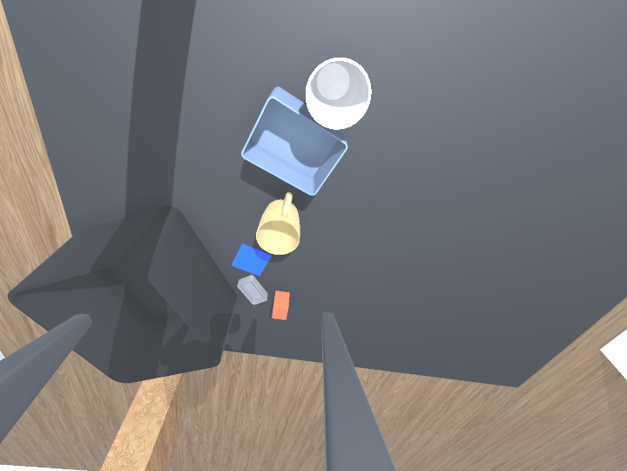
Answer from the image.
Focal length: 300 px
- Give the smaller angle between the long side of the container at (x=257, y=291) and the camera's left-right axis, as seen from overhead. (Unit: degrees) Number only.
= 65
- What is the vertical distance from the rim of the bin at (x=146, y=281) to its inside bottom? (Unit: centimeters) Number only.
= 15
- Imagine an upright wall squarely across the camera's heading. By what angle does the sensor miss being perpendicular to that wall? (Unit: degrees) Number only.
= 35
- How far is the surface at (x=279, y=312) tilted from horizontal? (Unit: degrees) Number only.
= 2
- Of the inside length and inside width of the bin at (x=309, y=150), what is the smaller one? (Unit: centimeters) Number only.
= 9
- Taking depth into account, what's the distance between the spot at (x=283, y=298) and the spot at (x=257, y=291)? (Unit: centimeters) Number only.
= 6
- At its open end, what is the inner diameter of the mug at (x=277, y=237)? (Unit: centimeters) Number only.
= 7
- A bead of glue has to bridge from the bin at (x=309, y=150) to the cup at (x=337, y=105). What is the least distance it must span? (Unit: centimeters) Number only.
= 1
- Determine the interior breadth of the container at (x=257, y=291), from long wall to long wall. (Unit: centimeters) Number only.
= 3
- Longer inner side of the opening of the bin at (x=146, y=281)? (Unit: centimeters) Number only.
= 26
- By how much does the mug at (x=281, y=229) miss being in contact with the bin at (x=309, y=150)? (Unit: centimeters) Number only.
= 3
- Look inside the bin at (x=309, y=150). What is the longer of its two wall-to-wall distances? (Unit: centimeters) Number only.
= 12
